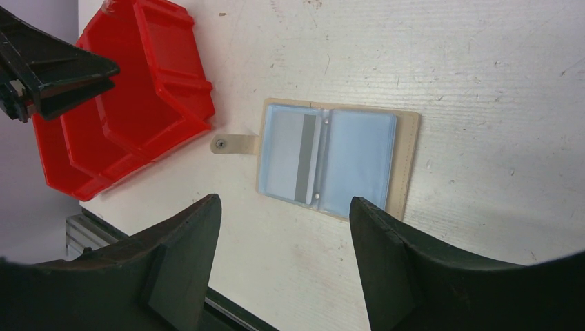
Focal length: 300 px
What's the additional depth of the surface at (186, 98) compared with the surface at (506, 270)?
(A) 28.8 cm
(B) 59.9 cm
A
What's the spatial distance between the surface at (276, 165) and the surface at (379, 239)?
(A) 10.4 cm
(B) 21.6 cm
B
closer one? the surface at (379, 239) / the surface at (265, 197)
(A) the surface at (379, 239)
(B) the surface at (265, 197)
A
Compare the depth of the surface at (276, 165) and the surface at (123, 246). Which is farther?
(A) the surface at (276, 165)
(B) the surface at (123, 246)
A
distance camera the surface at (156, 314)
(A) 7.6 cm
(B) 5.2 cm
A
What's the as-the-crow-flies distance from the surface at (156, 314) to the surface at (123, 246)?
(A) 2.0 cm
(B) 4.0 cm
A
